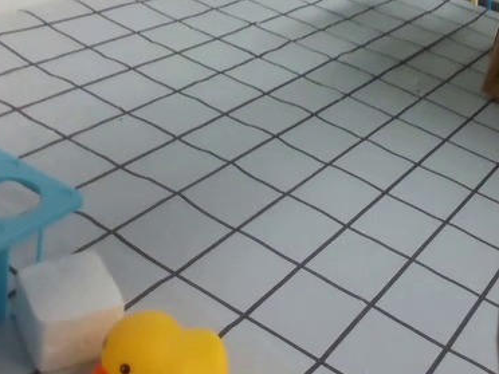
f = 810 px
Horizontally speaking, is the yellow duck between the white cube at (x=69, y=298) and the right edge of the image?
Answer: yes
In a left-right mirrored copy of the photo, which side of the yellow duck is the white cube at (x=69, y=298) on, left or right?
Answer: right
